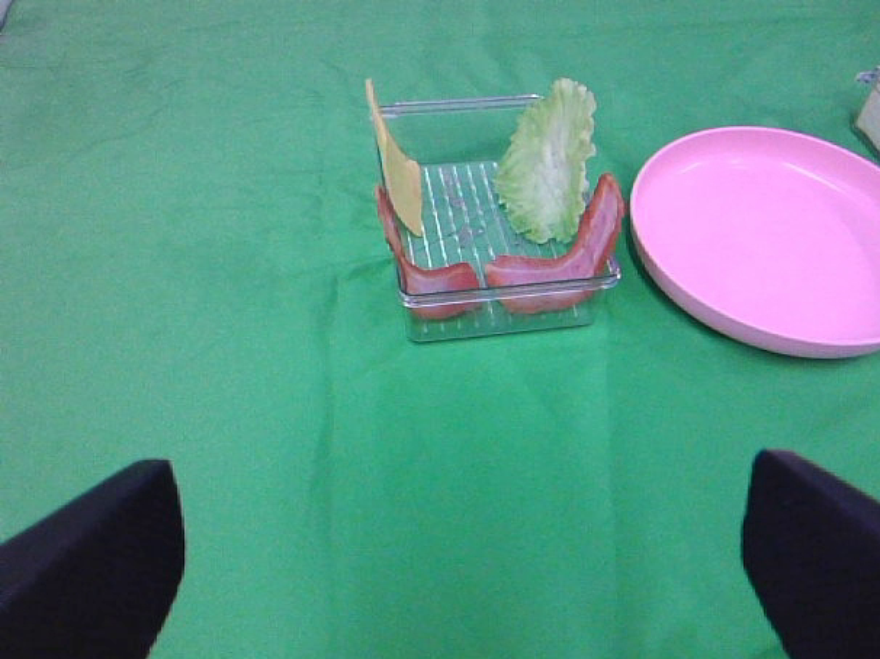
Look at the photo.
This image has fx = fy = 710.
Tell me if the lettuce is further right than the fingers. Format: JSON Answer: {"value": true}
